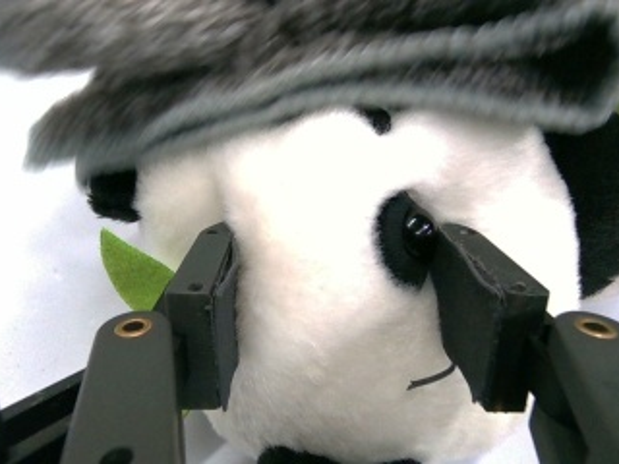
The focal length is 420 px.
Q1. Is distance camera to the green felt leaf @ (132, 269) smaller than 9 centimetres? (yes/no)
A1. no

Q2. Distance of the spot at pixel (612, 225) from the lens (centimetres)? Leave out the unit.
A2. 14.4

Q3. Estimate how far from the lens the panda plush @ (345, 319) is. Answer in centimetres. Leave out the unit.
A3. 11.2

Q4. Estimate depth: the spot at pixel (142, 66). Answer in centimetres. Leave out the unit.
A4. 11.1

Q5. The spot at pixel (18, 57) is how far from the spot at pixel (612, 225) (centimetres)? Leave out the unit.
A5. 18.6

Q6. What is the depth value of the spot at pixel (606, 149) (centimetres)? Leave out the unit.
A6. 13.1

